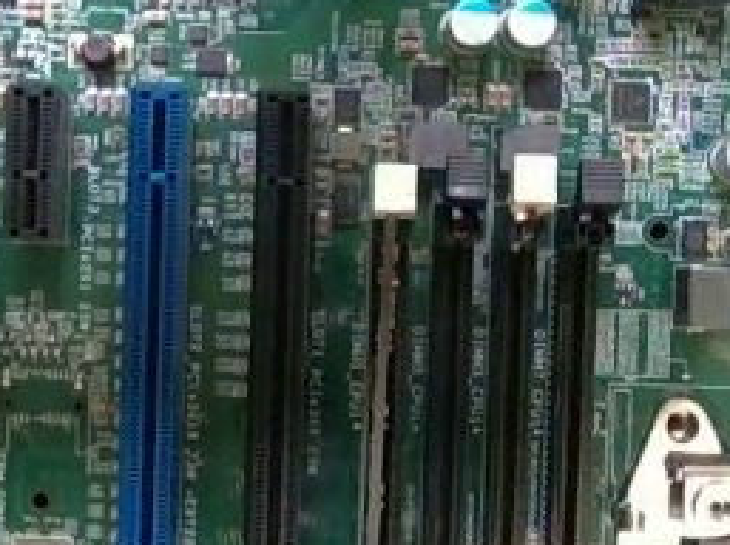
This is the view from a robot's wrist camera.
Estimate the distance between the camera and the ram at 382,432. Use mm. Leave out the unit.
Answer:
188
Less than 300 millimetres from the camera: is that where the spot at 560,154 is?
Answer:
Yes
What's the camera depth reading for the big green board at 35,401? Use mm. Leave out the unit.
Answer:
187
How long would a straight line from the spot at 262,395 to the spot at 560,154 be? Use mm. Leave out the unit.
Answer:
64
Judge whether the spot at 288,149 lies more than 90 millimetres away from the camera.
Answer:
Yes
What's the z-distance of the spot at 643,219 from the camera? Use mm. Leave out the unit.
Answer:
192
